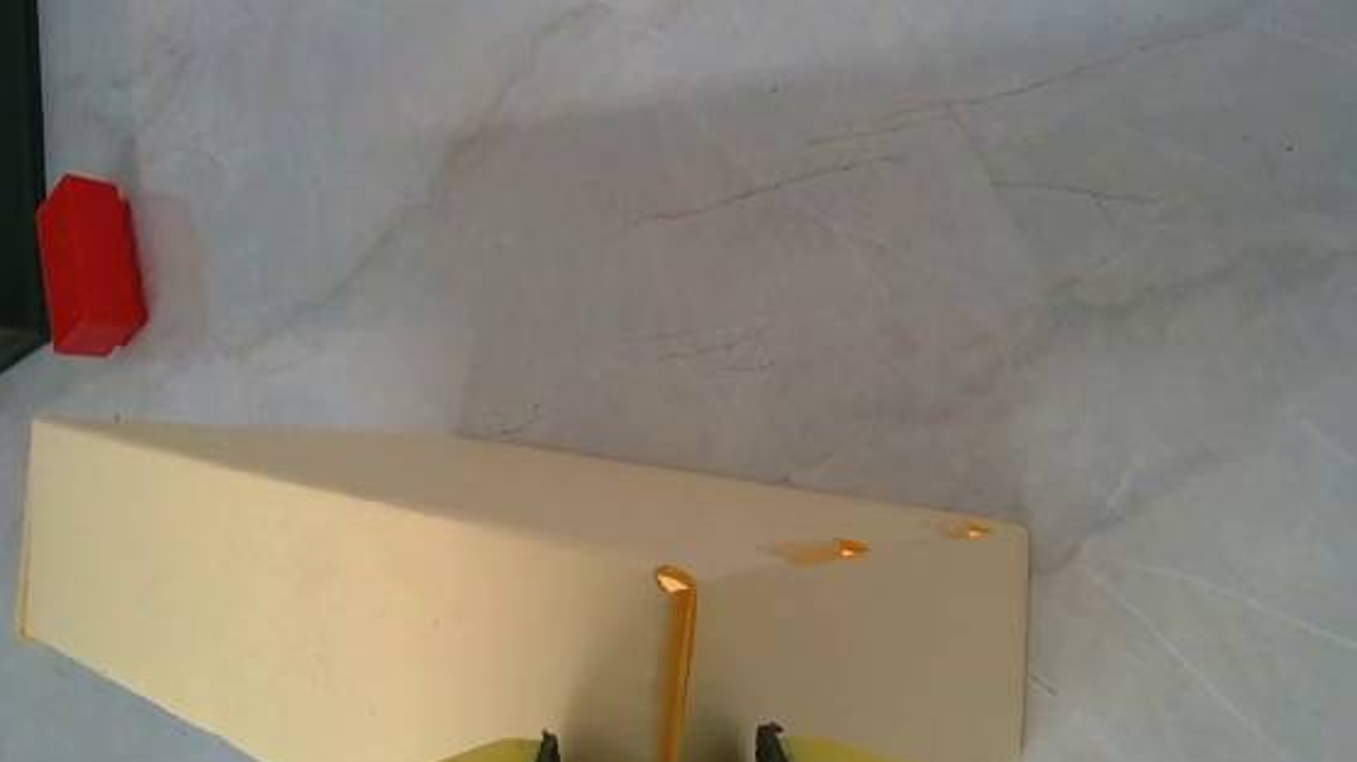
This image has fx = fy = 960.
Please work out how wide the block at column 91, row 266 is. [centimetres] Format: JSON
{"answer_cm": 3.6}

What's the span of the block at column 91, row 266 along its longest direction, in centimetres? Format: JSON
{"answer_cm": 7.0}

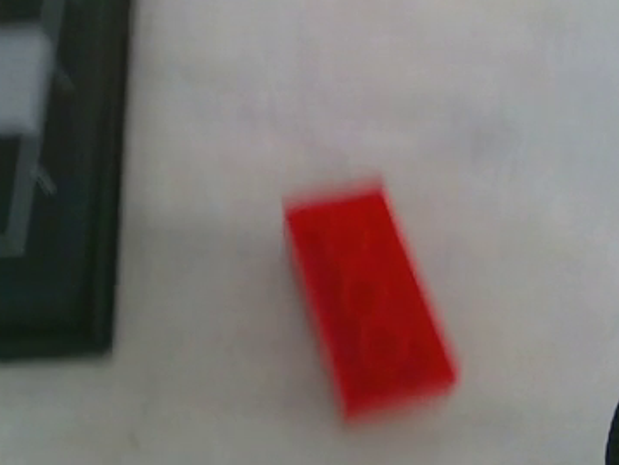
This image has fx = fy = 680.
Please work out how wide the small red block at column 369, row 299 is. [centimetres] Format: JSON
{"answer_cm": 3.3}

What's the span of the small red block at column 369, row 299 along its longest direction, in centimetres? Format: JSON
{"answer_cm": 6.4}

